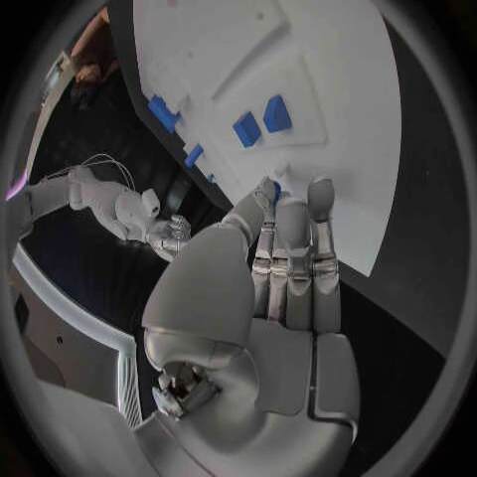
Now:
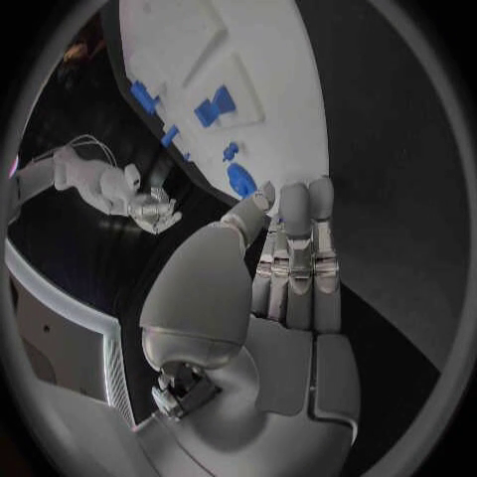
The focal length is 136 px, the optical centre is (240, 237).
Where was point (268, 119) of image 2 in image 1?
[331, 141]
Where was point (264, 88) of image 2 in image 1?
[333, 104]
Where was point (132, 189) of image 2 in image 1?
[150, 216]
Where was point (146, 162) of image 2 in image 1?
[163, 184]
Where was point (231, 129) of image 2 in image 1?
[275, 149]
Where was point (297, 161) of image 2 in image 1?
[358, 190]
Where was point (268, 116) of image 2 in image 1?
[332, 138]
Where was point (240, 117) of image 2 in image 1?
[296, 136]
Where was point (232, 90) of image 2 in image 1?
[288, 102]
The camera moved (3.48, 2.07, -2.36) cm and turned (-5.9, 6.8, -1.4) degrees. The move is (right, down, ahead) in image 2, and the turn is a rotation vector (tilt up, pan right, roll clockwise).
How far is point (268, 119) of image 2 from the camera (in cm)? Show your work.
Same point in image 1: (331, 141)
Lens distortion: too large to triangulate
Depth ~ 10.3 cm
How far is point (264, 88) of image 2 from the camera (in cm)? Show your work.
Same point in image 1: (333, 104)
Lens distortion: too large to triangulate
Depth ~ 8.1 cm
